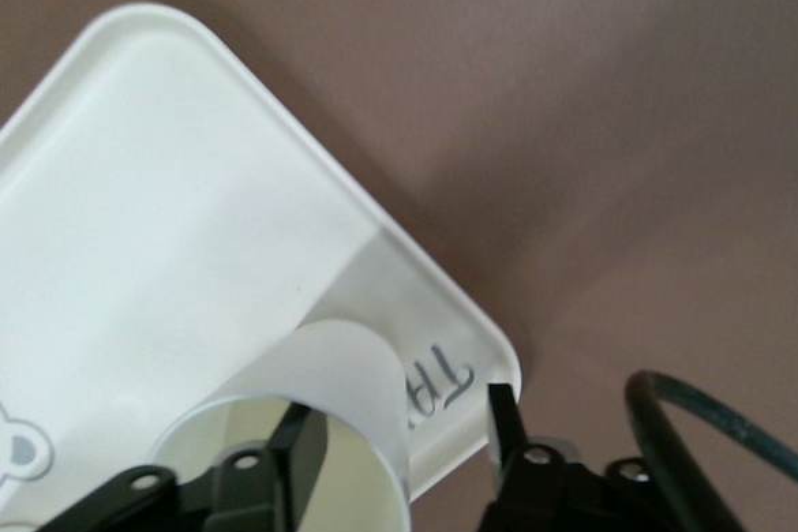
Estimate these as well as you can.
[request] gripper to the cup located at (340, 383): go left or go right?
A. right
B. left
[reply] B
